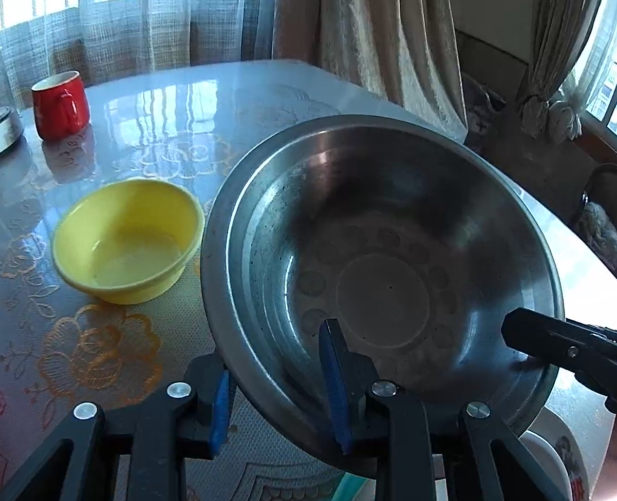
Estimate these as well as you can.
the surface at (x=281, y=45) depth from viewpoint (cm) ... 84.4
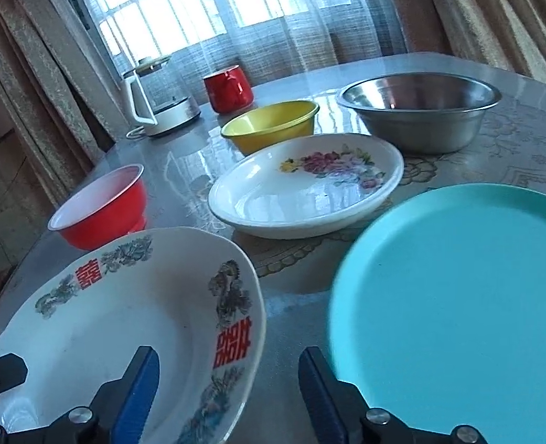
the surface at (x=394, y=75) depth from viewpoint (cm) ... 33.1
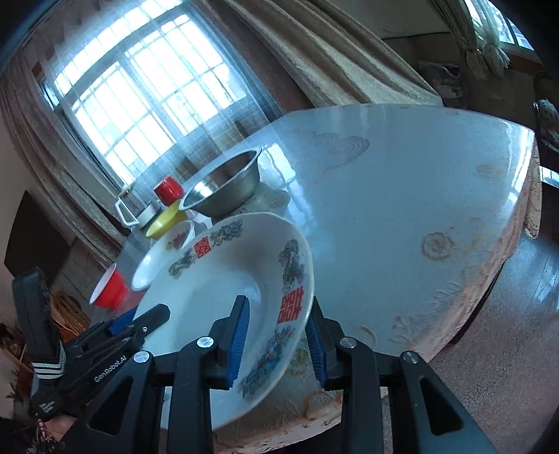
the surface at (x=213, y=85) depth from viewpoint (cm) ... 95.1
